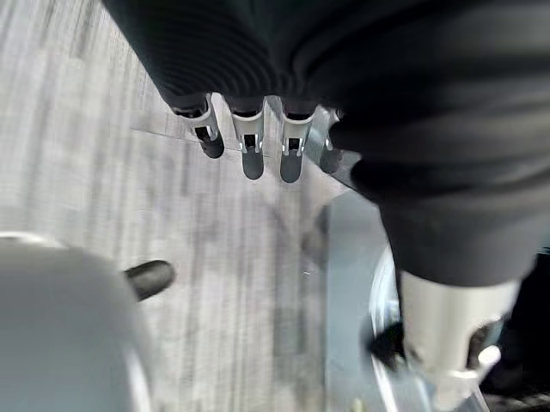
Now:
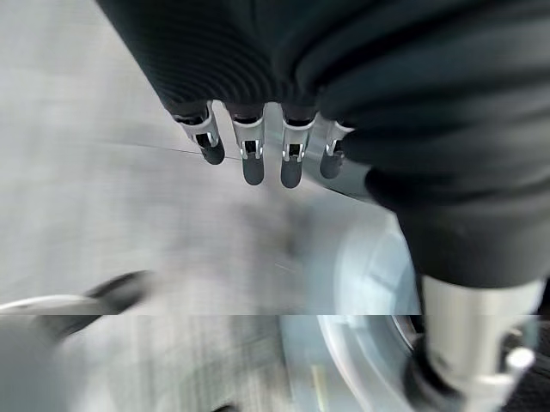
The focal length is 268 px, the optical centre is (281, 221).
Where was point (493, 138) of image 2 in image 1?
on the gripper
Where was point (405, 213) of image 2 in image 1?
on the gripper
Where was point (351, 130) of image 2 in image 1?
on the gripper
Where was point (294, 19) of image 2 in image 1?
on the gripper
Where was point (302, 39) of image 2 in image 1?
on the gripper
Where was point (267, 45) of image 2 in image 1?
on the gripper
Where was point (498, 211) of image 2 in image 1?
on the gripper
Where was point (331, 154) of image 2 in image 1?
on the gripper
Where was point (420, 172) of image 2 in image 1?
on the gripper
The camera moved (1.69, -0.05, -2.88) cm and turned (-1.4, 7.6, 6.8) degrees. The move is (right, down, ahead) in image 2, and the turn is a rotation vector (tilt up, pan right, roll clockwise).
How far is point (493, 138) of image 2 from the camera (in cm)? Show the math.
In image 1: it moves with the camera, so can't triangulate
Estimated depth ~ 5.2 cm
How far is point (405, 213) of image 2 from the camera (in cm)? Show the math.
In image 1: it moves with the camera, so can't triangulate
Estimated depth ~ 7.3 cm
